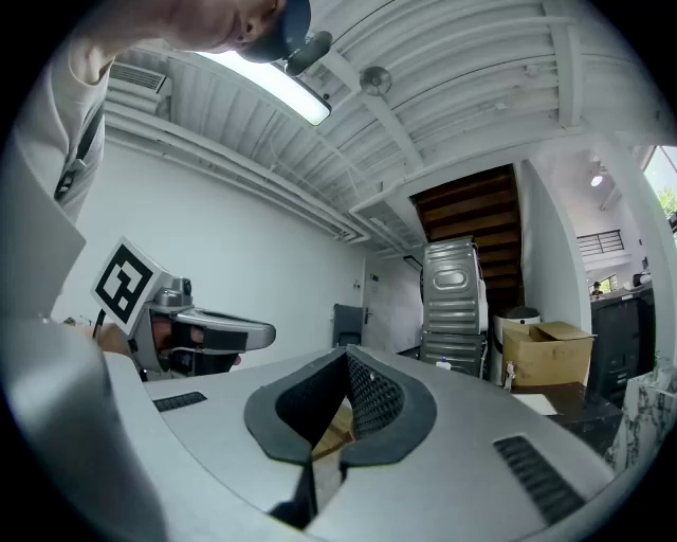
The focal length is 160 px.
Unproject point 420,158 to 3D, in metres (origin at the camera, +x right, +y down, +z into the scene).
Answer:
(0.749, -1.091, 1.279)

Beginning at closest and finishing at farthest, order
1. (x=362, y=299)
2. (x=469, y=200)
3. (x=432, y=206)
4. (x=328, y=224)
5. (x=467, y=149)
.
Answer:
(x=467, y=149)
(x=469, y=200)
(x=432, y=206)
(x=328, y=224)
(x=362, y=299)

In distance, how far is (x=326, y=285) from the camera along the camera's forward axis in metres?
2.358

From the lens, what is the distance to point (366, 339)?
2849mm

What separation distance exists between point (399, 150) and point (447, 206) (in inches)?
35.68

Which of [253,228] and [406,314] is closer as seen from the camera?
[253,228]

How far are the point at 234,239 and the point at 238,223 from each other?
0.650 ft

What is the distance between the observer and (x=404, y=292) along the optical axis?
4.173 metres

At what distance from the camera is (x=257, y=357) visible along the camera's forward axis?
151.1 centimetres

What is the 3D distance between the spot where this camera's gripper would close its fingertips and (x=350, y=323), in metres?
2.361

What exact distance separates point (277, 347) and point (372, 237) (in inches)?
95.47

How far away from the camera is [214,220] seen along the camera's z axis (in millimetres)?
1386

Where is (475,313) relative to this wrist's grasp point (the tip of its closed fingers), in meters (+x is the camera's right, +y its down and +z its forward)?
(1.012, 0.280, 0.884)

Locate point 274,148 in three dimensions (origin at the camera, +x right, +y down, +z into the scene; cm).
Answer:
(-75.9, -133.6, 142.4)

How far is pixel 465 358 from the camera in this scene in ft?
3.096

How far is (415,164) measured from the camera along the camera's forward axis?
4.390 ft

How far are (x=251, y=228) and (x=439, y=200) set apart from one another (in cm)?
226.1

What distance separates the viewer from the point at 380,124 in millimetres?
1123

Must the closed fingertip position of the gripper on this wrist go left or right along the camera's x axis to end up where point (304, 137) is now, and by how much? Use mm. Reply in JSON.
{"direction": "left", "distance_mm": 390}

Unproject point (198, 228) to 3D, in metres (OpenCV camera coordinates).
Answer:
(-1.477, -0.429, 1.264)

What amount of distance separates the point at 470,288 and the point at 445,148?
1.331m

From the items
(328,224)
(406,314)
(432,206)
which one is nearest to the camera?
(432,206)

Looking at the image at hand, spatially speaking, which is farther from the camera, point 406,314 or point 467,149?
point 406,314

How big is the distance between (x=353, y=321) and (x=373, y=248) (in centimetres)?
163.4

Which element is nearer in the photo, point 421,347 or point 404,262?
point 421,347

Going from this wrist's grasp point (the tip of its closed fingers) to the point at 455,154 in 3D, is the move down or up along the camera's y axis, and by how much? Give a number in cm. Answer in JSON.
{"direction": "up", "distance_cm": 112.5}

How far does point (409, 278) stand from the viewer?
455.4cm
